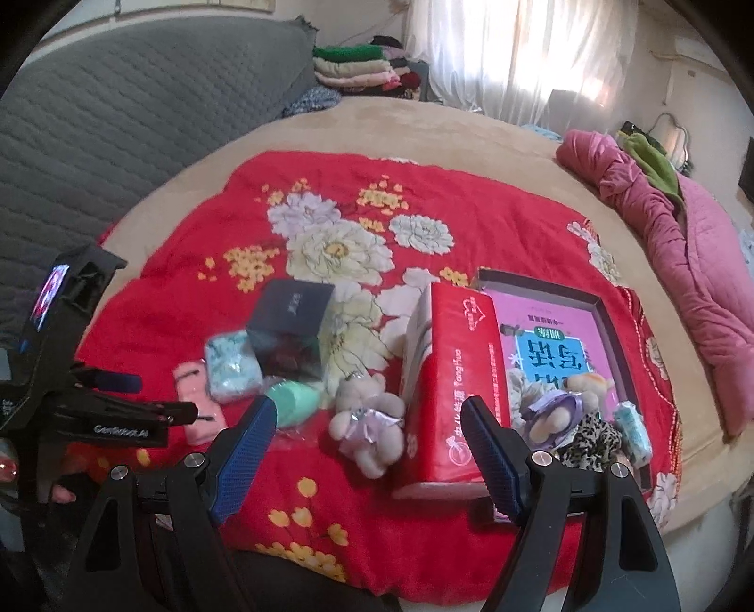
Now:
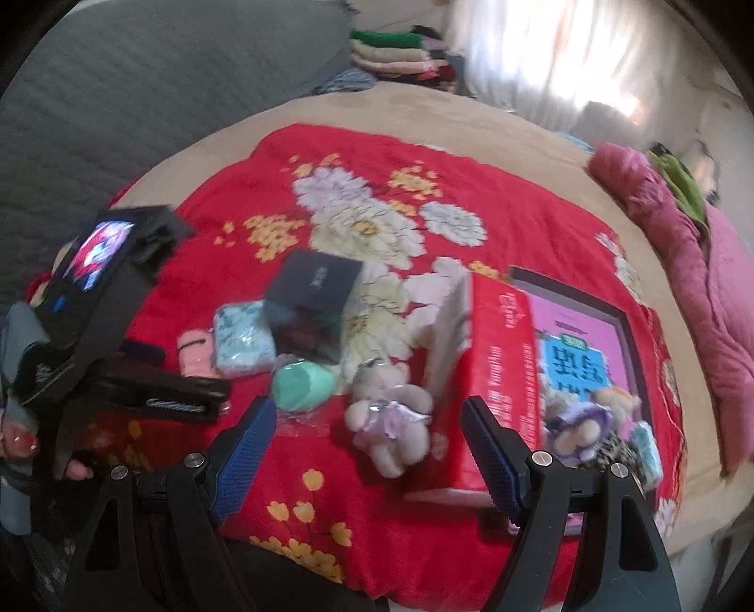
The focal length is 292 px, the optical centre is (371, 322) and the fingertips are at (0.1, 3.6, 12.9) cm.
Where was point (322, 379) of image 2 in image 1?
[306, 396]
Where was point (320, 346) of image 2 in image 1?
[302, 366]
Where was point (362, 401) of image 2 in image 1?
[343, 412]
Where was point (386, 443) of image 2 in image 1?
[367, 448]
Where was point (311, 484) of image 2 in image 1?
[305, 491]
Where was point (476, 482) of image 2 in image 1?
[445, 474]
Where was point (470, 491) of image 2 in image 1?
[443, 483]
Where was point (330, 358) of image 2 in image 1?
[313, 376]
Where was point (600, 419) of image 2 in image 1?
[569, 405]
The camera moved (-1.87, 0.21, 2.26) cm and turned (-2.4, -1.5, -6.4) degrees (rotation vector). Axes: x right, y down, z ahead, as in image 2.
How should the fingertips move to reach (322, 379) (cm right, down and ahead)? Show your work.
Match in image 1: (306, 396)
Lens distortion: too large to triangulate
Estimated depth ≈ 23.2 cm
Right of the camera ≈ -4.0 cm
Down from the camera ≈ 4.7 cm
Offset = (right, down, depth) − fingertips = (-4.0, 4.7, 23.2) − (0.1, 3.6, 12.9) = (-4.1, 1.1, 10.3) cm
Between the fingers? no
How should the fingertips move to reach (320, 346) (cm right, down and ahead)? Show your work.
Match in image 1: (302, 366)
Lens distortion: too large to triangulate
Estimated depth ≈ 27.1 cm
Right of the camera = (x − centre x) × depth / focal length = (320 − 371) × 27.1 / 292 = -4.7 cm
Down from the camera = (y − centre y) × depth / focal length = (346 − 322) × 27.1 / 292 = 2.2 cm
Offset = (right, down, depth) − fingertips = (-4.7, 2.2, 27.1) − (0.1, 3.6, 12.9) = (-4.8, -1.4, 14.2) cm
Between the fingers? no
